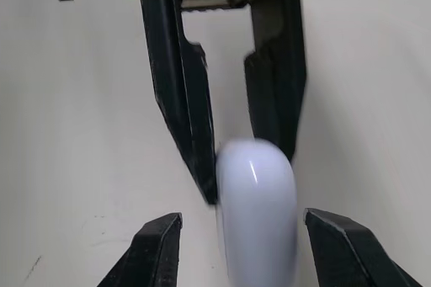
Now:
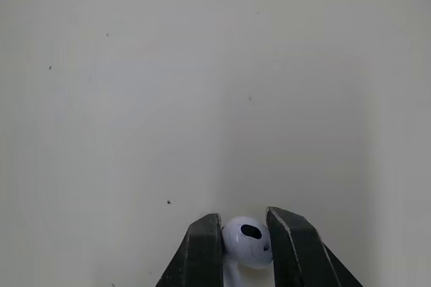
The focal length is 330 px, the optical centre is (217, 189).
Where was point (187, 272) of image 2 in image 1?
on the gripper
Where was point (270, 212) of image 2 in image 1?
on the gripper
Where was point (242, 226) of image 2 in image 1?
moved
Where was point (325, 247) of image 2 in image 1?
on the gripper
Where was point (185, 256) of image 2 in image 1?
on the gripper
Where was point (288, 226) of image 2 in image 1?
on the gripper
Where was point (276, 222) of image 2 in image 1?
on the gripper
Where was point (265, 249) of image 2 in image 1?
on the gripper
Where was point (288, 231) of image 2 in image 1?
on the gripper
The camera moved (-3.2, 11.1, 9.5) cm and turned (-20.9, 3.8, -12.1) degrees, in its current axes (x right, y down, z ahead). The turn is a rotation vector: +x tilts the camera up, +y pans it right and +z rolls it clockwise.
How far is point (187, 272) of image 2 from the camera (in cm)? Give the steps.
In image 1: it moves with the camera, so can't triangulate
Depth by eye ≈ 7.0 cm
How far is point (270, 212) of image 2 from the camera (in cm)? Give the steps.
In image 1: it moves with the camera, so can't triangulate
Depth by eye ≈ 9.3 cm
